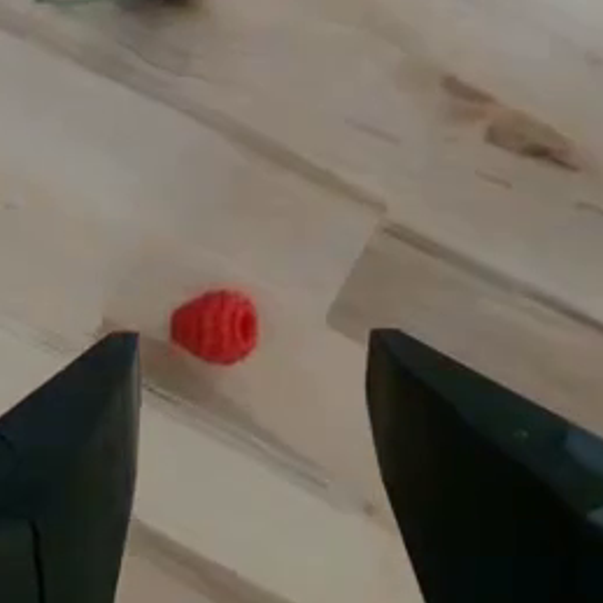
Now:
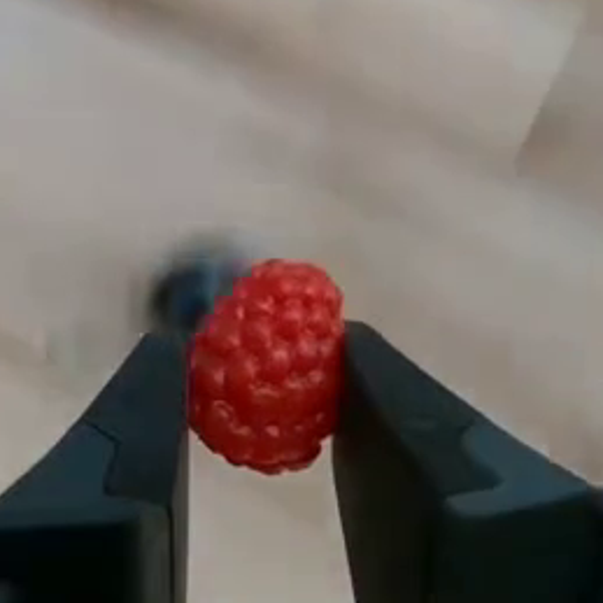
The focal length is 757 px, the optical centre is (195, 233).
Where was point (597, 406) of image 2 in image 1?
[468, 62]
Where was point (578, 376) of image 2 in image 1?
[456, 39]
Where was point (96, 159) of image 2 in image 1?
out of view
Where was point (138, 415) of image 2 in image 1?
on the gripper
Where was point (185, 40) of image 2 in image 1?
out of view
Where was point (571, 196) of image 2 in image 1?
out of view
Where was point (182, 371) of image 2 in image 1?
on the gripper
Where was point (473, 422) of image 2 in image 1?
on the gripper
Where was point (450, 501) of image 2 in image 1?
on the gripper
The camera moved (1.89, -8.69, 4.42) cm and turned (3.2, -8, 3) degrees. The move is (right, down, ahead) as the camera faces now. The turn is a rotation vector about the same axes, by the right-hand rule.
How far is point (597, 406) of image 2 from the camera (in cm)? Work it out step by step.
Match in image 1: (468, 62)
Lens distortion: small
Corrected for the turn = (468, 62) rotated by (-3.2, 8, -3) degrees = (581, 79)
Disparity in y = 79 - 406 = -327 px
Pixels from centre = 79 - 233 = -154 px
Depth = (focal length * move down - pixels from centre * move ahead) / disparity = (757 * (-8.69) - (-154) * 4.42) / (-327) = (-6578.33 - (-680.68)) / (-327) = -5897.65 / (-327) = 18.0 cm
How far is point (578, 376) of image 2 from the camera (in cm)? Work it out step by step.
Match in image 1: (456, 39)
Lens distortion: small
Corrected for the turn = (456, 39) rotated by (-3.2, 8, -3) degrees = (566, 57)
Disparity in y = 57 - 376 = -319 px
Pixels from centre = 57 - 233 = -176 px
Depth = (focal length * move down - pixels from centre * move ahead) / disparity = (757 * (-8.69) - (-176) * 4.42) / (-319) = (-6578.33 - (-777.92)) / (-319) = -5800.41 / (-319) = 18.2 cm
